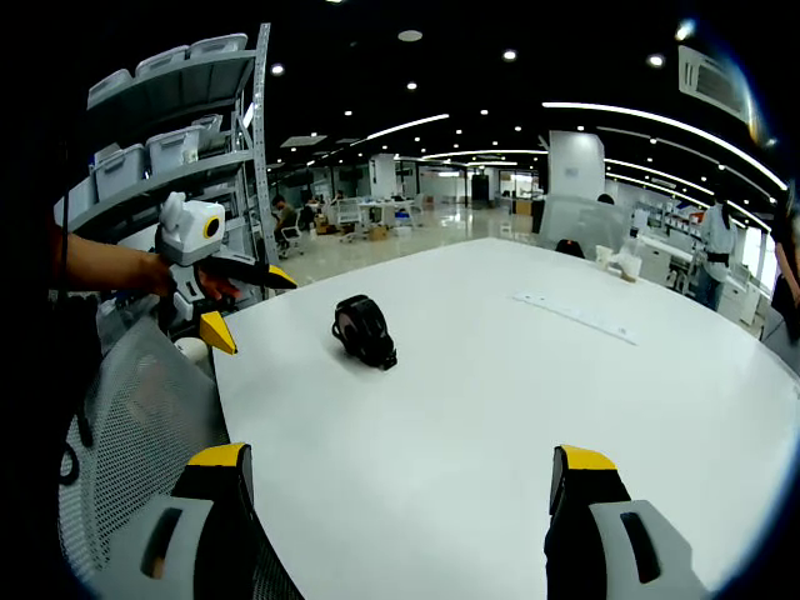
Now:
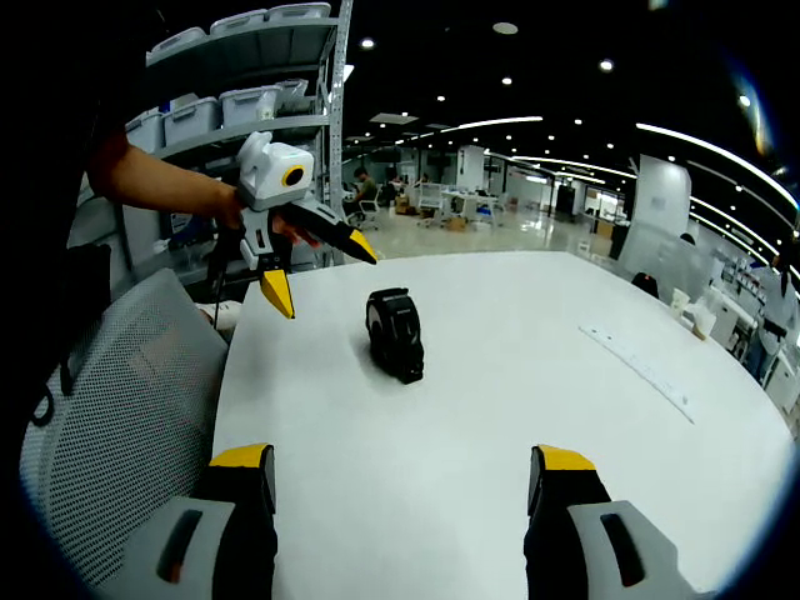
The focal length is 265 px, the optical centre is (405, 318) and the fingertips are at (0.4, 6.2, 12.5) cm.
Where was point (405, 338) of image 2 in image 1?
[377, 332]
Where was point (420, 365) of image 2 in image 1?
[393, 353]
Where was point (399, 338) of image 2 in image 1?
[372, 334]
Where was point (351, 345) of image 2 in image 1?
[327, 351]
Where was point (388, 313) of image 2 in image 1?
[358, 315]
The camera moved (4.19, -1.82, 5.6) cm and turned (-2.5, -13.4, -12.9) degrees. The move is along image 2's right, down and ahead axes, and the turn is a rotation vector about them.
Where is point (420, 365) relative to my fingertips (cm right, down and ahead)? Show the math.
Match in image 1: (393, 353)
Lens distortion: small
Without the rotation = (393, 353) rotated by (2.5, 13.4, 12.9) degrees = (449, 345)
Disparity in x = 449 - 420 = 29 px
Pixels from centre = 449 - 405 = 44 px
Depth = (focal length * move right - pixels from centre * move ahead) / disparity = (265 * 4.19 - 44 * 5.6) / 29 = (1110.35 - 246.4) / 29 = 863.95 / 29 = 29.8 cm
Right of the camera = (x - centre x) * depth / focal length = (420 - 405) * 29.8 / 265 = 1.7 cm
Down from the camera = (y - centre y) * depth / focal length = (365 - 318) * 29.8 / 265 = 5.3 cm
Offset = (right, down, depth) - fingertips = (1.7, 5.3, 29.8) - (0.4, 6.2, 12.5) = (1.3, -0.9, 17.3) cm
Between the fingers? no
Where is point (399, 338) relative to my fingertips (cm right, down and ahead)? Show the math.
Match in image 1: (372, 334)
Lens distortion: small
Without the rotation = (372, 334) rotated by (2.5, 13.4, 12.9) degrees = (432, 322)
Disparity in x = 432 - 399 = 33 px
Pixels from centre = 432 - 405 = 27 px
Depth = (focal length * move right - pixels from centre * move ahead) / disparity = (265 * 4.19 - 27 * 5.6) / 33 = (1110.35 - 151.2) / 33 = 959.15 / 33 = 29.1 cm
Right of the camera = (x - centre x) * depth / focal length = (399 - 405) * 29.1 / 265 = -0.7 cm
Down from the camera = (y - centre y) * depth / focal length = (338 - 318) * 29.1 / 265 = 2.2 cm
Offset = (right, down, depth) - fingertips = (-0.7, 2.2, 29.1) - (0.4, 6.2, 12.5) = (-1.1, -4.0, 16.6) cm
Between the fingers? no
